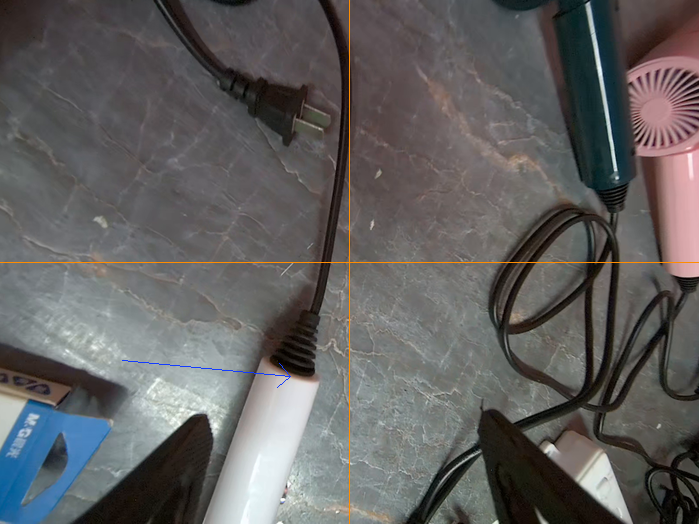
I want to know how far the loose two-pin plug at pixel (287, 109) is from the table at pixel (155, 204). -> It's about 77 mm.
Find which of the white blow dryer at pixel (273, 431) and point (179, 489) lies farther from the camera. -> The farther one is the white blow dryer at pixel (273, 431).
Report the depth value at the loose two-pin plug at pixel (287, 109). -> 144 mm.
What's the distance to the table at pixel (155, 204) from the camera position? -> Depth: 139 mm.
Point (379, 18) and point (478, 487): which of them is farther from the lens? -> Point (478, 487) lies farther out.
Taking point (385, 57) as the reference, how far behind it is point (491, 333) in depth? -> Close to 53 mm.
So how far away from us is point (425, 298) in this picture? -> Maybe 202 mm.
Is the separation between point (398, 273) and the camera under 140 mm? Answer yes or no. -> no
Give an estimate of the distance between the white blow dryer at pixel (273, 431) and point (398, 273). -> 110 mm or so.
